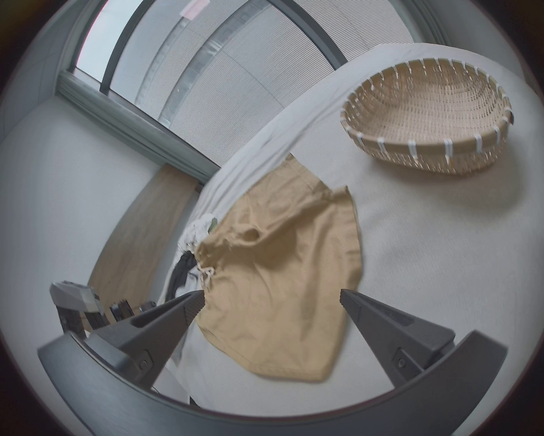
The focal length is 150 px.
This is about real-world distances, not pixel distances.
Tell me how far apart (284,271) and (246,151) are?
0.84 m

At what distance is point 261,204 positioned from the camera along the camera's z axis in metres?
0.39

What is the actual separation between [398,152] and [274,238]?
0.667 ft

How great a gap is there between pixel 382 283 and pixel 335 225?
10.2 centimetres

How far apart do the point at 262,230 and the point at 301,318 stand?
17.6 centimetres

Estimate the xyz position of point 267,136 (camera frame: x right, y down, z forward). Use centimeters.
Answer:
(-2.1, -44.5, 73.2)

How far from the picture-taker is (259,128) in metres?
1.10

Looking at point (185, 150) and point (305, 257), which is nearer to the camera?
point (305, 257)

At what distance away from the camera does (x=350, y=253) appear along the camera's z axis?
0.547 ft

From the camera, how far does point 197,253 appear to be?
44.1cm

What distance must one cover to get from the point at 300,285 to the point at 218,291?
0.789 ft

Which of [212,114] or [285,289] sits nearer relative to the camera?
[285,289]

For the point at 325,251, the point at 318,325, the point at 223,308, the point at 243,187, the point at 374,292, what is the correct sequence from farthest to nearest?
the point at 243,187
the point at 223,308
the point at 325,251
the point at 318,325
the point at 374,292

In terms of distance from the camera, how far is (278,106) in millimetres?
974

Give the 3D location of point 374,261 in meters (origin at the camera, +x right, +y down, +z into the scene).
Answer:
(0.116, 0.048, 0.140)

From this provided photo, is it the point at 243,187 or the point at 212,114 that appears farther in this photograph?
the point at 212,114

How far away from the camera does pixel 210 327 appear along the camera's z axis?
277 mm

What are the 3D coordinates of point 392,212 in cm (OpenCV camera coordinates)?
(14.6, -0.7, 14.4)

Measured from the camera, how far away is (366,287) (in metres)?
0.13

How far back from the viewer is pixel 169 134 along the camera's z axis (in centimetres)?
104.6

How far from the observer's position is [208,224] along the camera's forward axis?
0.61 m

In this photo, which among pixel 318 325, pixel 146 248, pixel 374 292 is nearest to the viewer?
pixel 374 292

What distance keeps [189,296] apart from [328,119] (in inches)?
19.69
